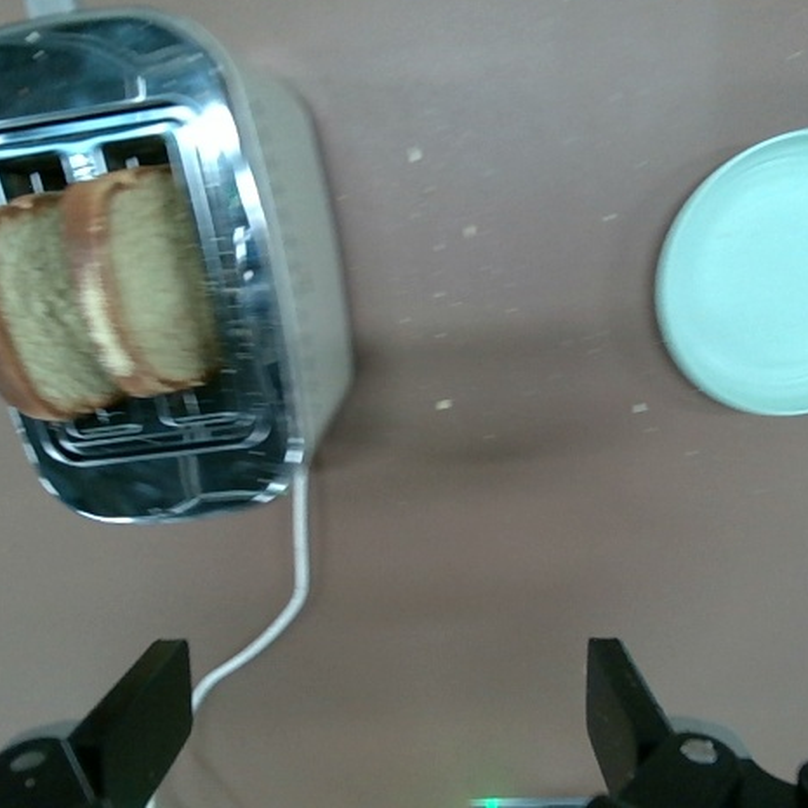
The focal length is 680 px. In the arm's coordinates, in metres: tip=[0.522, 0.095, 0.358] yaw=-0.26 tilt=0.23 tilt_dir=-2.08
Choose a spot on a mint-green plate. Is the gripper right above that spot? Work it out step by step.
Mint-green plate: pixel (807, 261)
Going straight down, the gripper lands at: (445, 332)
Offset right in the picture ≈ 0.259 m
Offset up in the picture ≈ 0.049 m
Picture right, in the arm's axes = (cos(yaw), sin(yaw)) = (cos(-0.26), sin(-0.26)) = (0.966, -0.257)
Picture up, in the arm's axes = (-sin(yaw), cos(yaw)) = (0.257, 0.966)
Move = offset right × picture right + offset up × picture up = 0.259 × (0.966, -0.257) + 0.049 × (0.257, 0.966) = (0.263, -0.019) m
Goal = tip + move = (0.522, 0.095) + (0.263, -0.019) = (0.785, 0.076) m
Distance to move = √(0.263² + (-0.019)²) = 0.264 m
Lined up (within 0.02 m)? 0.264 ≥ 0.02, so no
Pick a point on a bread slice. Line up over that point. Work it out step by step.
Bread slice: pixel (132, 238)
Going straight down, the gripper lands at: (445, 332)
Offset right in the picture ≈ -0.129 m
Offset up in the picture ≈ 0.089 m
Picture right, in the arm's axes = (cos(yaw), sin(yaw)) = (cos(-0.26), sin(-0.26)) = (0.966, -0.257)
Picture up, in the arm's axes = (-sin(yaw), cos(yaw)) = (0.257, 0.966)
Move = offset right × picture right + offset up × picture up = -0.129 × (0.966, -0.257) + 0.089 × (0.257, 0.966) = (-0.102, 0.119) m
Goal = tip + move = (0.522, 0.095) + (-0.102, 0.119) = (0.420, 0.214) m
Distance to move = √((-0.102)² + 0.119²) = 0.157 m
Lined up before the move (within 0.02 m)? 0.157 ≥ 0.02, so no
